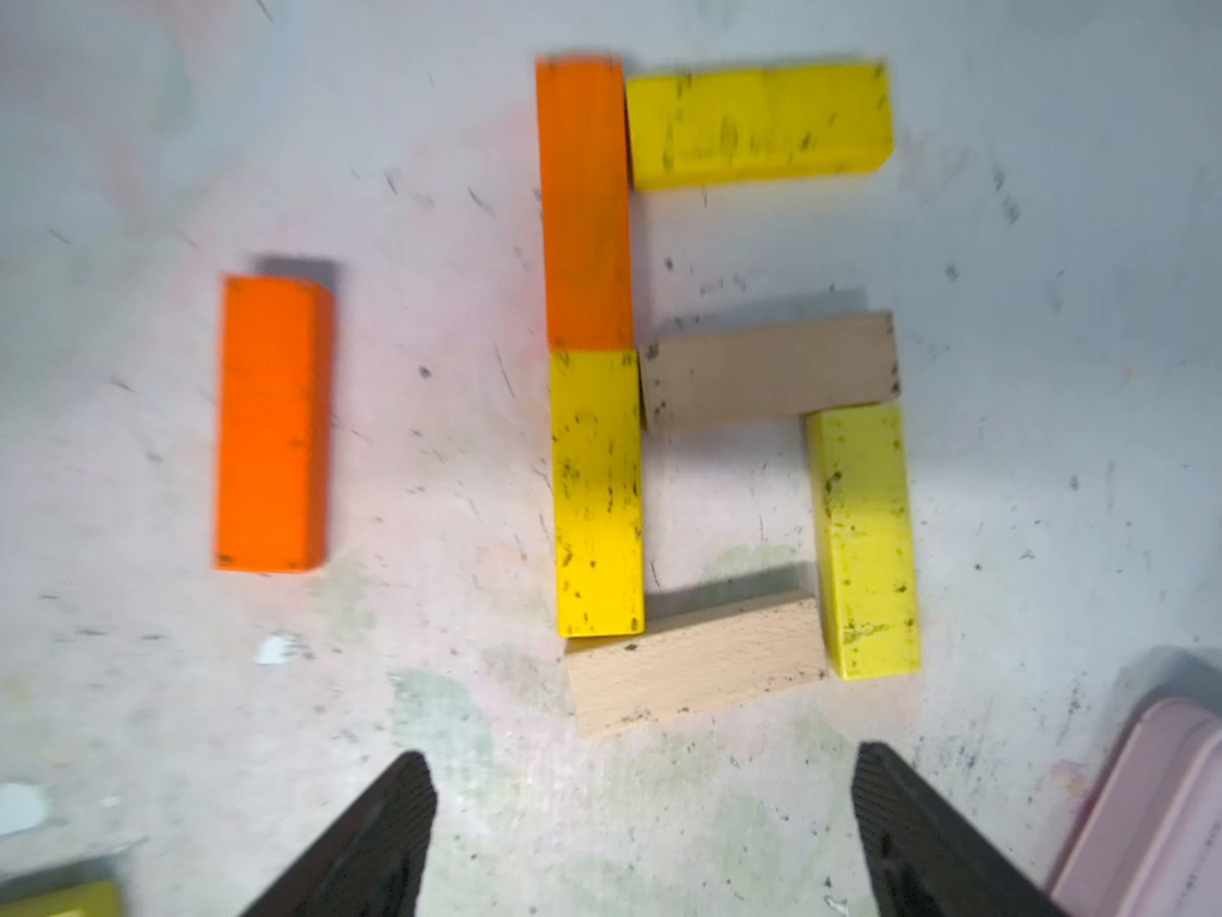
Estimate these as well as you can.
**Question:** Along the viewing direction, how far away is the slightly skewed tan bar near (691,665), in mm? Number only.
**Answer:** 176

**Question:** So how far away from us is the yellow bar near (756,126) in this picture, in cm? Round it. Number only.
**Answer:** 17

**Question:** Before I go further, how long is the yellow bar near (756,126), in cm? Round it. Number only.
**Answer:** 9

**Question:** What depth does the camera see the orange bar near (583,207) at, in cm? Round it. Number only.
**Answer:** 17

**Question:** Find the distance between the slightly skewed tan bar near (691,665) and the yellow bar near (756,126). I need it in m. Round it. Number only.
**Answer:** 0.17

